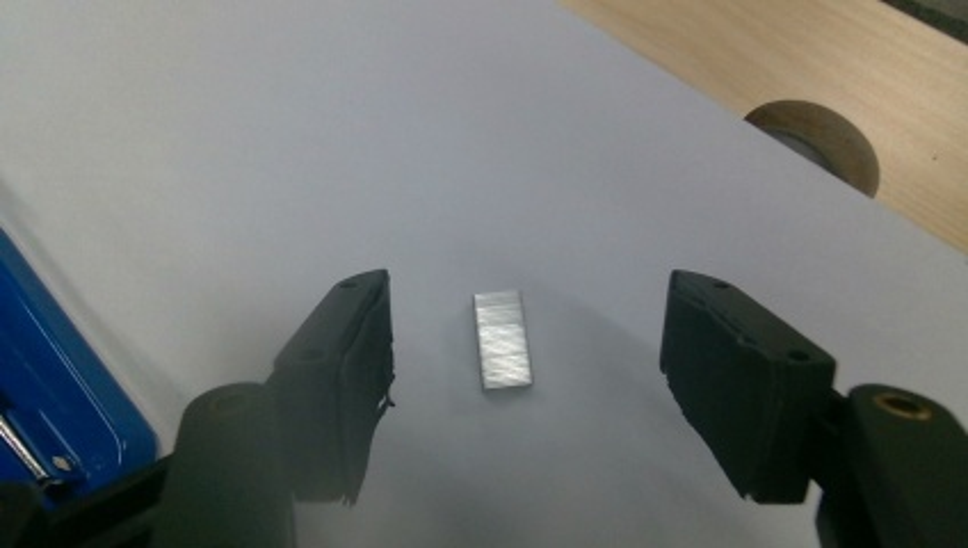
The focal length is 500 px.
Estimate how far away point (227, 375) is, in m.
0.13
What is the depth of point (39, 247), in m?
0.14
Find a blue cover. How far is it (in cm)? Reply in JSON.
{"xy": [76, 418], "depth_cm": 11.3}
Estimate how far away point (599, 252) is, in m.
0.14
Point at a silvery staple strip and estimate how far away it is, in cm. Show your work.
Location: (498, 311)
Endpoints: (497, 292), (508, 387)
Apparent size = √((508 - 497)² + (387 - 292)²) = 96 px
True size ≈ 2.4 cm
Depth = focal length · true size / apparent size = 500 · 2.4 / 96 = 12.5 cm
